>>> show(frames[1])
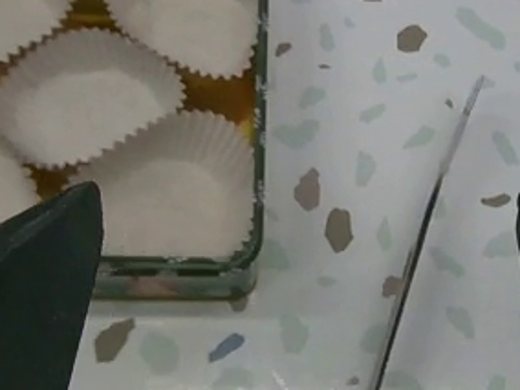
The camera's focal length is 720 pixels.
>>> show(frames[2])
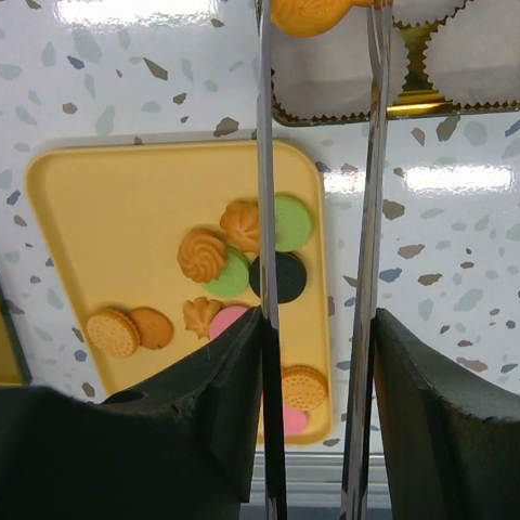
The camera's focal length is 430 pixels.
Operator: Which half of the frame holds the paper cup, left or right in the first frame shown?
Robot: left
